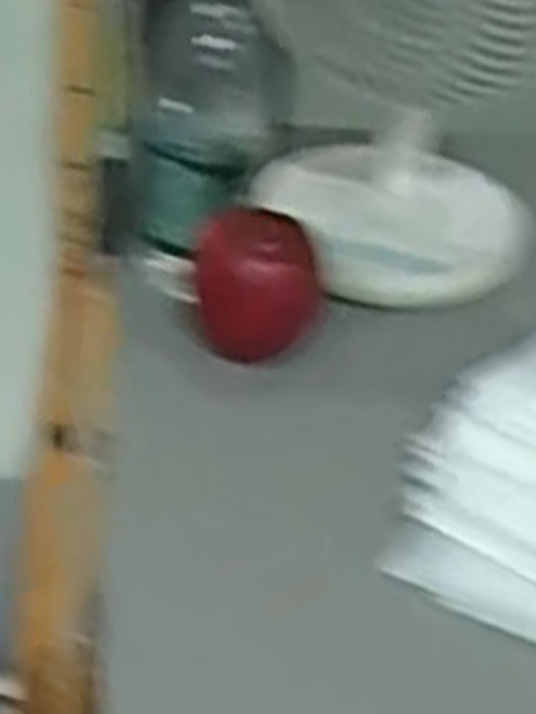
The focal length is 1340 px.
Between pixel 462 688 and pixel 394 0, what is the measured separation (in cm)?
31.9

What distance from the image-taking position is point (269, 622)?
64.1cm

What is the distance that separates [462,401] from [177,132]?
18.6 centimetres

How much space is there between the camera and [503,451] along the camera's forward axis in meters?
0.581

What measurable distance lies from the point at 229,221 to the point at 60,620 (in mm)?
214

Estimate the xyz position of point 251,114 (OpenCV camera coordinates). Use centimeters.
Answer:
(-0.8, -11.7, 65.1)

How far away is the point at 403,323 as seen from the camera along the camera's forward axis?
65.6cm

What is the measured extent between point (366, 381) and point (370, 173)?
14.5 cm

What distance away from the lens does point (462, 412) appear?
59.4 cm

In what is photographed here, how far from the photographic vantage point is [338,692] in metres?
0.642

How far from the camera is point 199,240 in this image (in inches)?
24.88

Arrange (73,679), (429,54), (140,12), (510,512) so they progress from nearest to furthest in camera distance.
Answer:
(73,679) < (510,512) < (429,54) < (140,12)

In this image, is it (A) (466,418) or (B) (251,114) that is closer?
(A) (466,418)

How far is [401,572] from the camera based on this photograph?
21.13 inches

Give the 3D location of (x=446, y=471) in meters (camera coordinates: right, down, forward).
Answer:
(0.074, 0.048, 0.567)

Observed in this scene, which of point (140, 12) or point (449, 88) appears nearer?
point (449, 88)

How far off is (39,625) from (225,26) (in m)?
0.304

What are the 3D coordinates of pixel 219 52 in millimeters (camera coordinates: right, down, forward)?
(-23, -142, 631)

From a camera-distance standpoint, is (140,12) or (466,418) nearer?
(466,418)

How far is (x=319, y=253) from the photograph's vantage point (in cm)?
64.3

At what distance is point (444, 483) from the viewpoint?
56.3 cm

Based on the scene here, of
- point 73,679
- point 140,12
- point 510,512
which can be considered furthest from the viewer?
point 140,12
